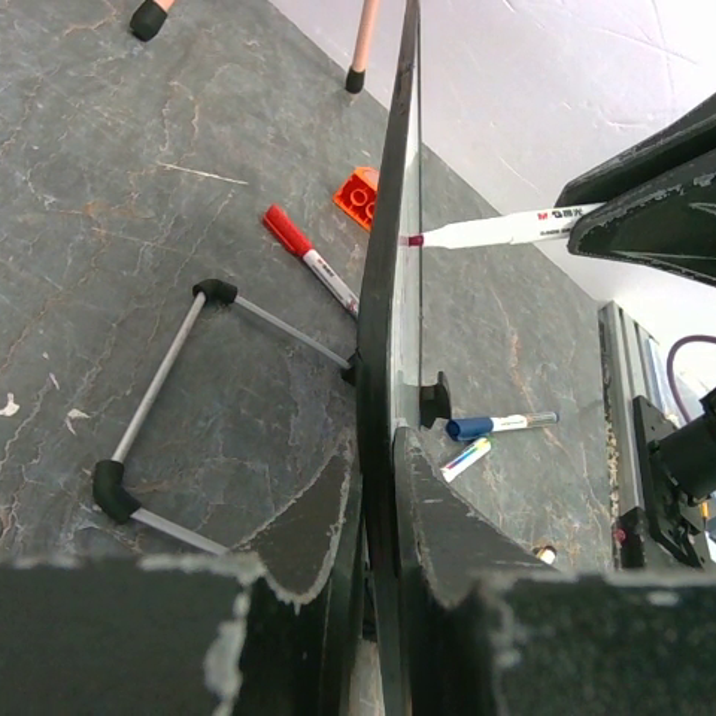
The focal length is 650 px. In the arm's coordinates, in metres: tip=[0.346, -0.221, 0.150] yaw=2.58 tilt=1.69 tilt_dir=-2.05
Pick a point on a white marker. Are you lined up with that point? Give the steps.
White marker: pixel (527, 227)
Where the gripper would land, going straight down: (156, 659)
Gap right in the image ~ 0.035 m
Gap up in the image ~ 0.086 m
Image right, in the arm's axes = (cos(yaw), sin(yaw)) = (cos(2.58), sin(2.58)) = (-0.846, 0.533)
Image up, in the arm's axes = (-sin(yaw), cos(yaw)) = (-0.533, -0.846)
Move = gap right * image right + gap up * image up = 0.035 * (-0.846, 0.533) + 0.086 * (-0.533, -0.846) = (-0.075, -0.054) m
Target = tip + move = (0.346, -0.221) + (-0.075, -0.054) = (0.271, -0.275) m
Length of the move = sqrt((-0.075)**2 + (-0.054)**2) = 0.092 m
Lined up (within 0.02 m)? 0.092 >= 0.02, so no
